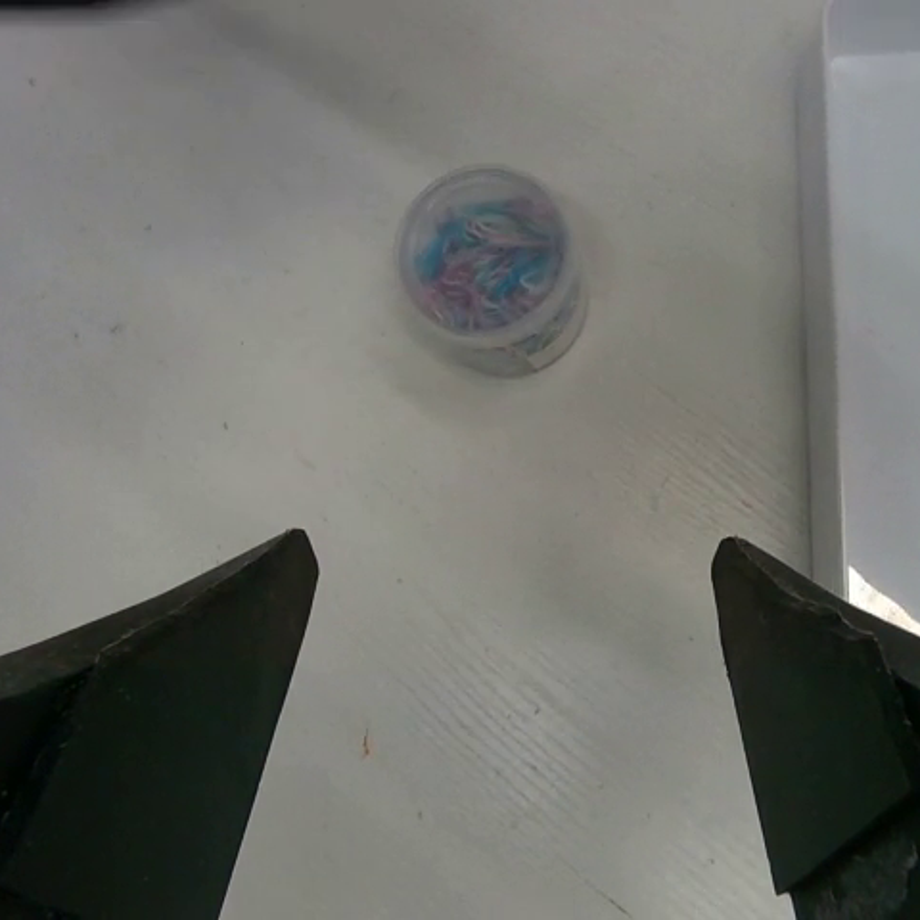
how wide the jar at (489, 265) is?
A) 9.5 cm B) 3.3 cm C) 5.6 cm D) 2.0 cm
C)

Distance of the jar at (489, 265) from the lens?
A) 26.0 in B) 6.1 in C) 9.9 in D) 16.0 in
C)

